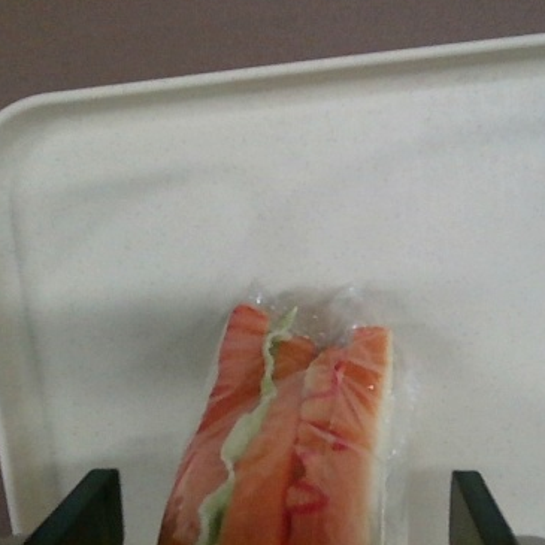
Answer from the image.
From where this photo was taken, how far away is the sandwich? Roughly is fine.
Close to 13 cm.
